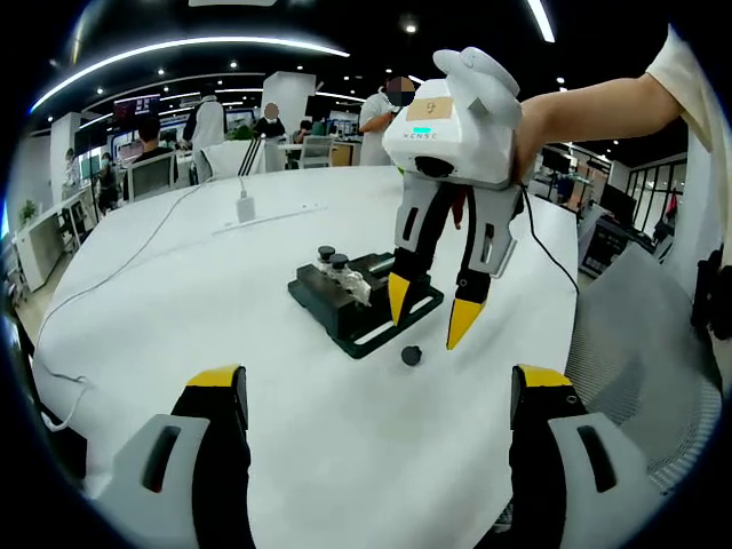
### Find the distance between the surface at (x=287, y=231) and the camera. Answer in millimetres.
Somewhere near 436mm.

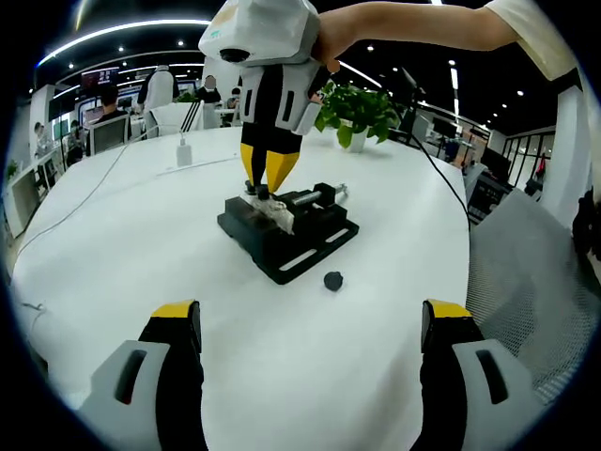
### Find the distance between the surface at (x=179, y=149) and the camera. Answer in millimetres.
Somewhere near 370mm.

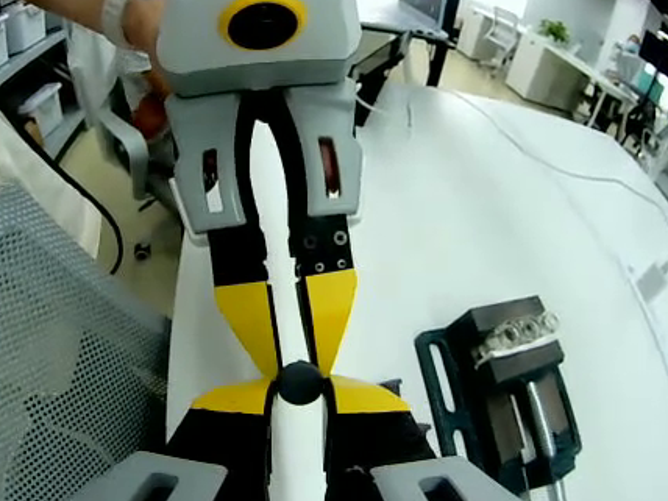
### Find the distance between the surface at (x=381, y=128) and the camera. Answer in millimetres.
Somewhere near 451mm.

